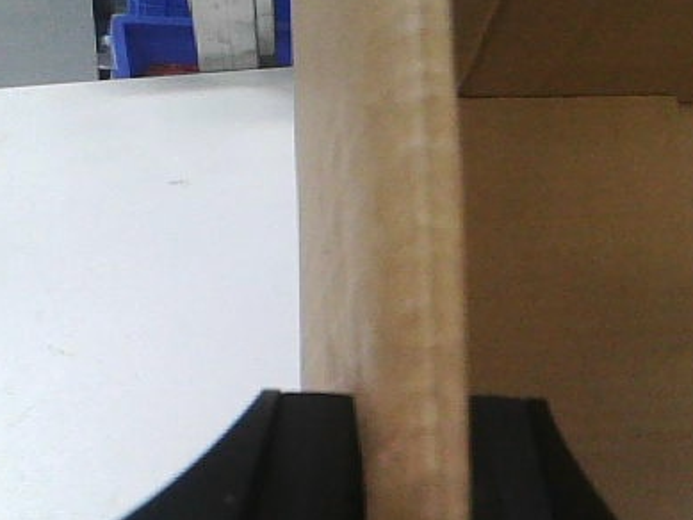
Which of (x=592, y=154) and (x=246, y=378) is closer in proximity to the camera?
(x=592, y=154)

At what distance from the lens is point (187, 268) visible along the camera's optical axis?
0.620m

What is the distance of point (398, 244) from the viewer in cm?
8.8

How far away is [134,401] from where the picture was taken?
549 mm

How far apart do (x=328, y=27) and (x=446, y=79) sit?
6.0 cm

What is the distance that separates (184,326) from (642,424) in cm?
34.6

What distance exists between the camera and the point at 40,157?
27.10 inches

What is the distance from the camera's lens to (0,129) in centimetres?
70.4

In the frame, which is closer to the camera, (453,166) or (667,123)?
(453,166)

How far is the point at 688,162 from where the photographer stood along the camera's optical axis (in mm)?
359

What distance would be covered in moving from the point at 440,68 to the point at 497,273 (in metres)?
0.253

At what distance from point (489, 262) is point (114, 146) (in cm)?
41.5

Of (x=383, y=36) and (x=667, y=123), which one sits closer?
(x=383, y=36)

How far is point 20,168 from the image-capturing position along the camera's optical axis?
678mm

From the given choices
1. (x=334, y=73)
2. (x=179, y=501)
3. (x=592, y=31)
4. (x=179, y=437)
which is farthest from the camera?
(x=179, y=437)

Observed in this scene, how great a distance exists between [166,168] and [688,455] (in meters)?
0.438

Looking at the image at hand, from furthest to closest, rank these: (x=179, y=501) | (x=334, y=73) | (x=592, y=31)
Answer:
(x=592, y=31), (x=334, y=73), (x=179, y=501)

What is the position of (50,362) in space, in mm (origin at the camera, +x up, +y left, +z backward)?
(-64, 185, -563)

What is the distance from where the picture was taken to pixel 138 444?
0.520 meters

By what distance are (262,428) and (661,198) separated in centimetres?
29.0

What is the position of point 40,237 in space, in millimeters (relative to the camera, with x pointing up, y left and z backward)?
(16, 215, -634)

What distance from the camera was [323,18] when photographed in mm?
154

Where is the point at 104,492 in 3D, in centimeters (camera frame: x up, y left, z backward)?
(-12.8, 13.3, -49.4)
